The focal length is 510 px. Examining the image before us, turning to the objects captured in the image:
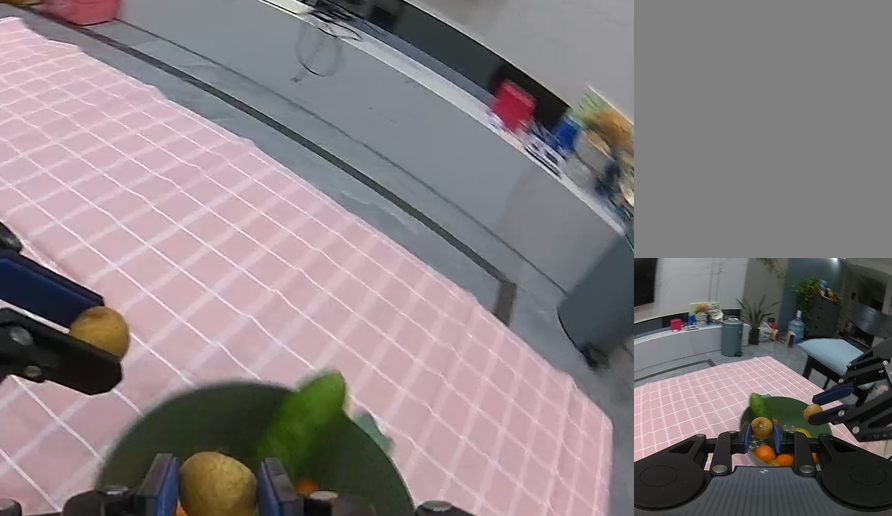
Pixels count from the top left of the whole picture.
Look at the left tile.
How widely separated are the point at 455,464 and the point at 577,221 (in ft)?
4.405

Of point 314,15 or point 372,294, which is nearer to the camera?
point 372,294

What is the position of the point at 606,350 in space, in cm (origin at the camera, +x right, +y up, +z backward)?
(91.4, -24.1, -142.9)

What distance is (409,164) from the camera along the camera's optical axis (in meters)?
1.713

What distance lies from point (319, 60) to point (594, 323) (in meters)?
1.185

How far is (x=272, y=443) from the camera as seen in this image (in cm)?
27.8

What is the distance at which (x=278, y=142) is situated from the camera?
156.8 centimetres

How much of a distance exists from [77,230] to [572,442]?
0.567m

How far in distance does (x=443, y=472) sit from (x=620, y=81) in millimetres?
1629

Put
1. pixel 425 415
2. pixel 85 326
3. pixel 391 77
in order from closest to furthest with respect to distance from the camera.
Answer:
pixel 85 326, pixel 425 415, pixel 391 77

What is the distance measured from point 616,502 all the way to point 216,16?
195.4cm

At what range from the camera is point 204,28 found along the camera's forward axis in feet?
5.793

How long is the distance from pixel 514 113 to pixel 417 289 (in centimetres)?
127.5

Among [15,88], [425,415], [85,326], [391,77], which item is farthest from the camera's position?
[391,77]

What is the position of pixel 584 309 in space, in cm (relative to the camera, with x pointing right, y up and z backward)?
(82.6, -12.2, -144.1)

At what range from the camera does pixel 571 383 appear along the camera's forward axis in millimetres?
589

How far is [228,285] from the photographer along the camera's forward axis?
0.468m

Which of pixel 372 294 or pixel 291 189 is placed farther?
pixel 291 189

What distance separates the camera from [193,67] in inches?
68.87

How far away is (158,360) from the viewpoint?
14.99 inches

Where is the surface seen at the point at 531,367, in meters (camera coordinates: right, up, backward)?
(0.259, -0.119, -0.574)

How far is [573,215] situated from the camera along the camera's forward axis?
4.993 ft

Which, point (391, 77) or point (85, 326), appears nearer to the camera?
point (85, 326)
